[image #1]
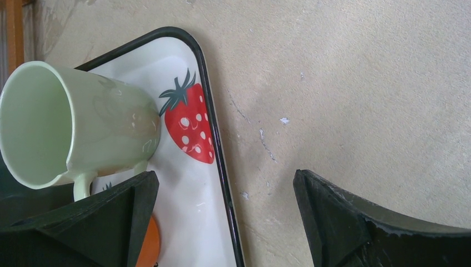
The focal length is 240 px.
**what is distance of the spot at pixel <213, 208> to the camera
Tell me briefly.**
The depth is 20.9 centimetres.

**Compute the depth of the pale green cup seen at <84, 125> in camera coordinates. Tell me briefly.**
I'd say 15.1 centimetres.

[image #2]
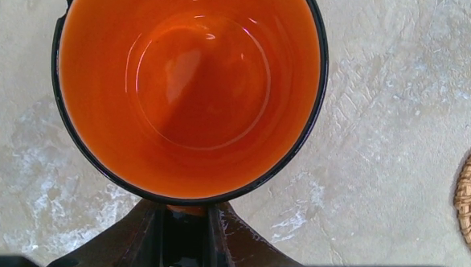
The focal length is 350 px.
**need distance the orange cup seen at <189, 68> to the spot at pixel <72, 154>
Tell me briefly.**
They're about 9.9 centimetres apart.

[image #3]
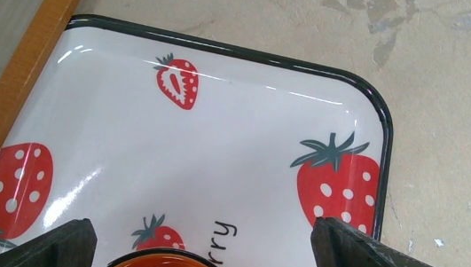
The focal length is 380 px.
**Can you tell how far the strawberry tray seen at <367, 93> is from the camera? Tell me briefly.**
28.1 centimetres from the camera.

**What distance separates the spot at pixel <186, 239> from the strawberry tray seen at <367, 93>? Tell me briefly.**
approx 16.5 centimetres

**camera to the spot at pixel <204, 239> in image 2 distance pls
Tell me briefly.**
Around 12.0 centimetres.

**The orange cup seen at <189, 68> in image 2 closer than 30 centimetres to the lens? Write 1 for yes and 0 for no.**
1

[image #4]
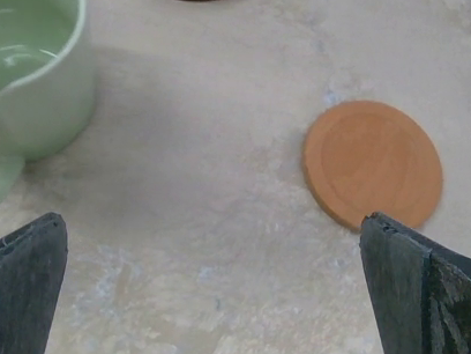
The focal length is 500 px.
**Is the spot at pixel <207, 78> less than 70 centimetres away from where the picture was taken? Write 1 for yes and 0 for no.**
1

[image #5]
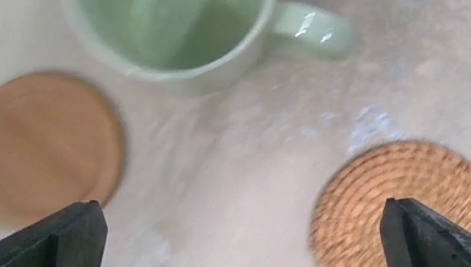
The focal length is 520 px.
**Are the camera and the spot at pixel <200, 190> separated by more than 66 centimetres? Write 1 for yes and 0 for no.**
0

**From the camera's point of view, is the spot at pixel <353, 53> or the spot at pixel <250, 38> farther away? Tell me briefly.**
It would be the spot at pixel <353, 53>.

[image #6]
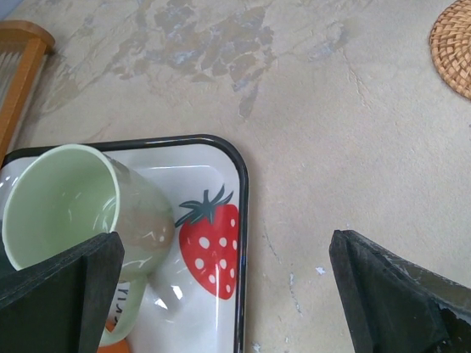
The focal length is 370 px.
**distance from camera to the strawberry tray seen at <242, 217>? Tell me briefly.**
It's 27.1 centimetres away.

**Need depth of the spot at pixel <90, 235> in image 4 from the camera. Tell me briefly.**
About 27.1 centimetres.

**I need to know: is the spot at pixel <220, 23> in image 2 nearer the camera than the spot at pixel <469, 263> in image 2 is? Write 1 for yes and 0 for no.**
1

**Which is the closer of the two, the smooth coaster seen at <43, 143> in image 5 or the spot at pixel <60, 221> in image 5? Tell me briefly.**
I'd say the spot at pixel <60, 221> in image 5.

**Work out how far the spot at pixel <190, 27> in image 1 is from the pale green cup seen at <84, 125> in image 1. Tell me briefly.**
Around 12.9 centimetres, point to point.

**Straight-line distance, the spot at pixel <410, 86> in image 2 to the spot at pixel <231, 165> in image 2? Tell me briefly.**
Somewhere around 14.2 centimetres.

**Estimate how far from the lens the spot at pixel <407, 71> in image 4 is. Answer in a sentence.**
The spot at pixel <407, 71> in image 4 sits about 35.3 centimetres away.

